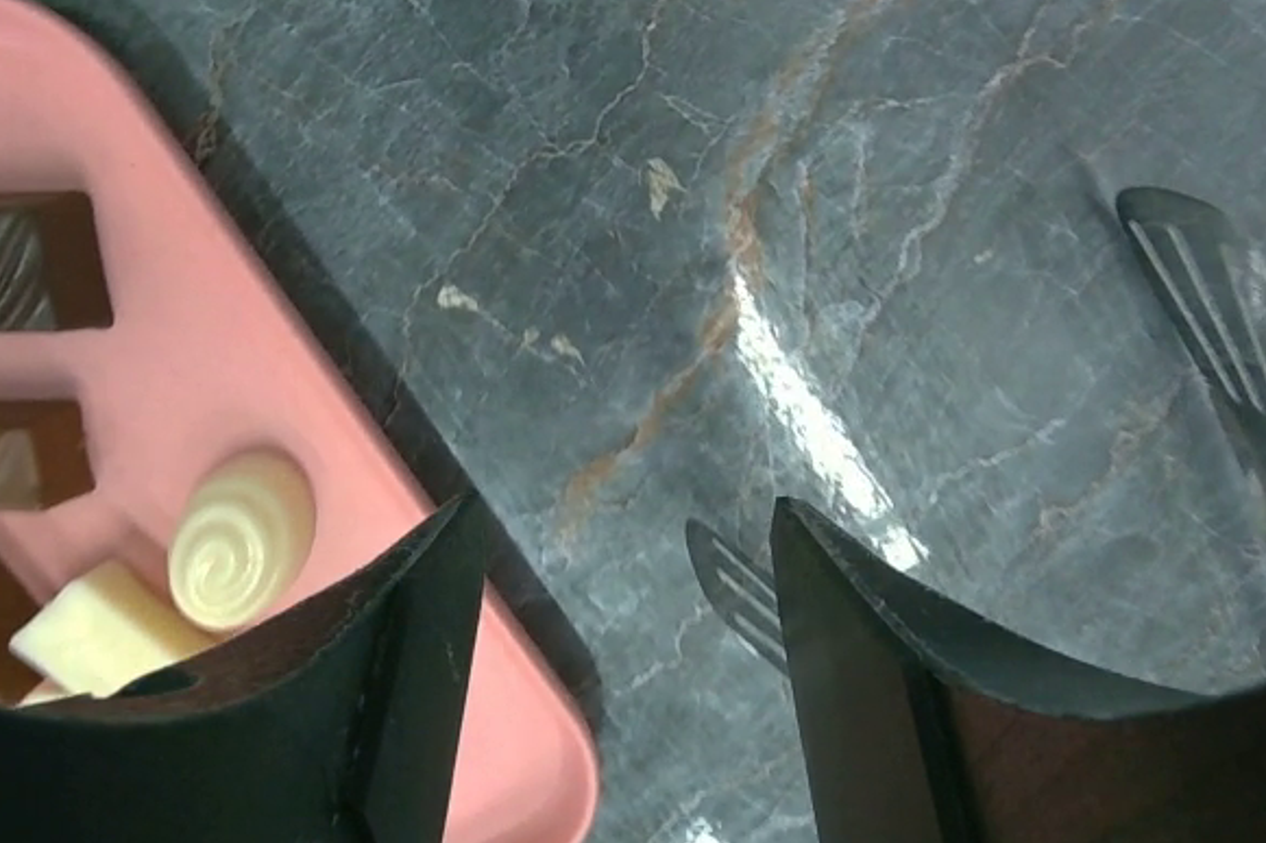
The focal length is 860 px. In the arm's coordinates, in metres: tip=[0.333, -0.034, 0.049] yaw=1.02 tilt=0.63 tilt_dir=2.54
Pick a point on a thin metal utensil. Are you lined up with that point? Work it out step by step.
Thin metal utensil: pixel (1212, 279)
Spot straight below the gripper: (623, 456)
Offset right in the image ≈ 0.108 m
Offset up in the image ≈ 0.040 m
Image right, in the arm's axes = (cos(yaw), sin(yaw)) = (cos(1.02), sin(1.02)) = (0.523, 0.852)
Image up, in the arm's axes = (-sin(yaw), cos(yaw)) = (-0.852, 0.523)
Move = offset right · image right + offset up · image up = 0.108 · (0.523, 0.852) + 0.040 · (-0.852, 0.523) = (0.022, 0.113) m
New position = tip + move = (0.333, -0.034) + (0.022, 0.113) = (0.355, 0.079) m
Length of the move = √(0.022² + 0.113²) = 0.115 m
Lined up (within 0.02 m)? 0.115 ≥ 0.02, so no
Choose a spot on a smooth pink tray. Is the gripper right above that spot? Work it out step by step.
Smooth pink tray: pixel (203, 371)
Spot straight below the gripper: (623, 456)
Offset right in the image ≈ -0.087 m
Offset up in the image ≈ 0.021 m
Image right, in the arm's axes = (cos(yaw), sin(yaw)) = (cos(1.02), sin(1.02)) = (0.523, 0.852)
Image up, in the arm's axes = (-sin(yaw), cos(yaw)) = (-0.852, 0.523)
Move = offset right · image right + offset up · image up = -0.087 · (0.523, 0.852) + 0.021 · (-0.852, 0.523) = (-0.063, -0.063) m
New position = tip + move = (0.333, -0.034) + (-0.063, -0.063) = (0.270, -0.097) m
Length of the move = √((-0.063)² + (-0.063)²) = 0.089 m
Lined up (within 0.02 m)? 0.089 ≥ 0.02, so no
